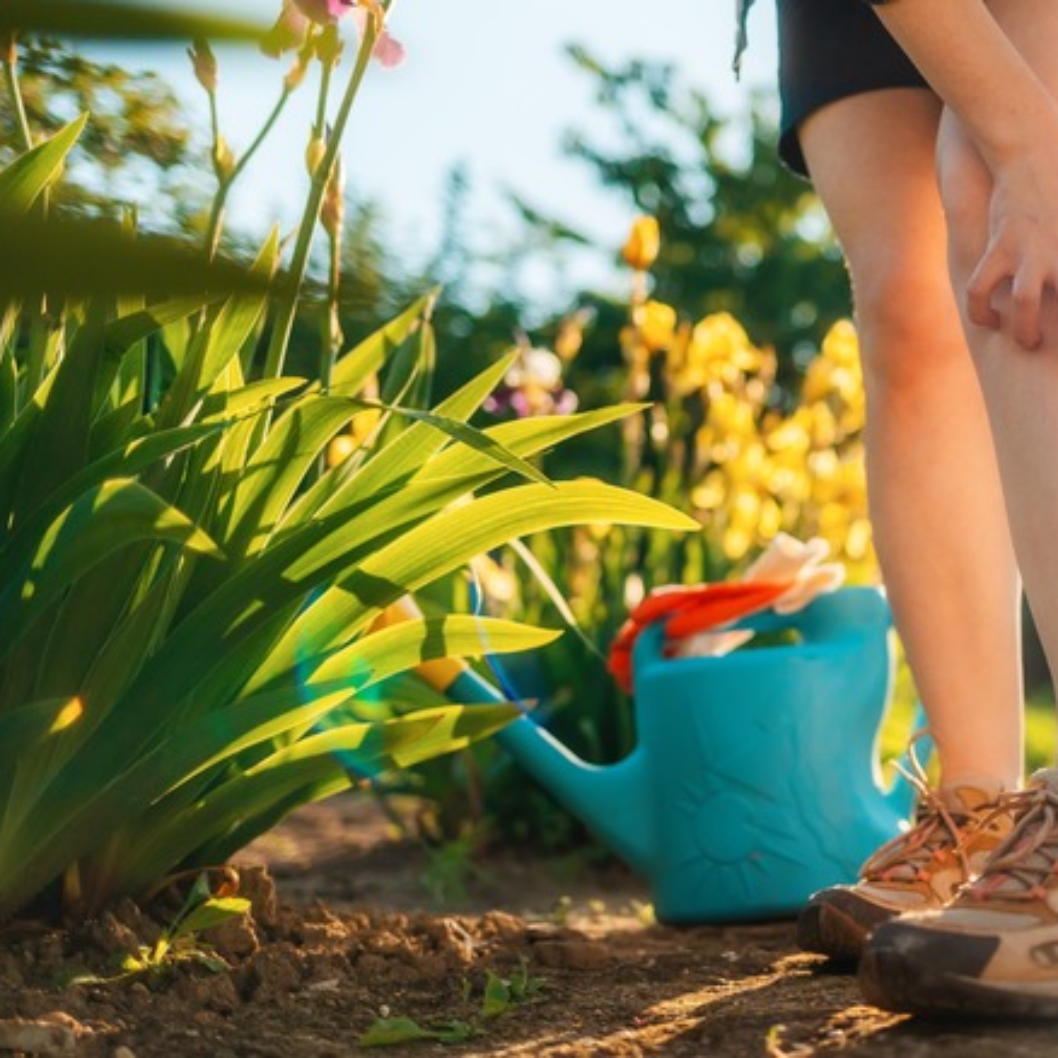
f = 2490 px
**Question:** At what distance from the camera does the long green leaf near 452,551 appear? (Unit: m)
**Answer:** 1.81

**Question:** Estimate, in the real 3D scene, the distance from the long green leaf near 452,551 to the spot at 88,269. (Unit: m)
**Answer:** 0.98

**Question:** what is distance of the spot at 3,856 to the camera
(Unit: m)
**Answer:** 1.69

